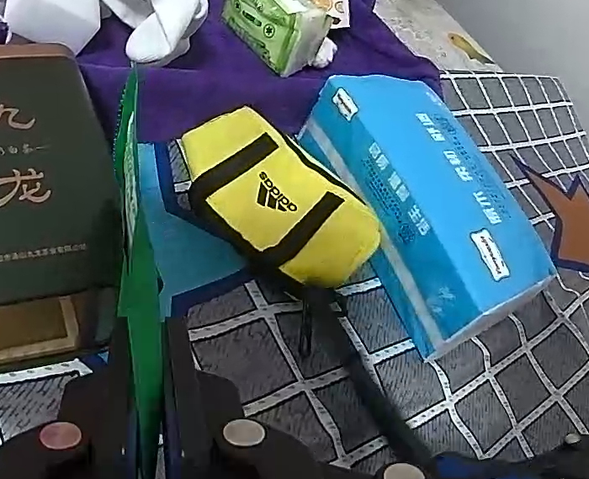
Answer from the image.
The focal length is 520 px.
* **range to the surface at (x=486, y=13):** 0.743 m.
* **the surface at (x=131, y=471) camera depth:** 0.074 m.
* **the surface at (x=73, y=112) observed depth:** 0.177 m.
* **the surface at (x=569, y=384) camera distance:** 0.298 m.
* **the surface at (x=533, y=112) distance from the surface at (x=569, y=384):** 0.327 m.
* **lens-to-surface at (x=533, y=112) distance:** 0.520 m.
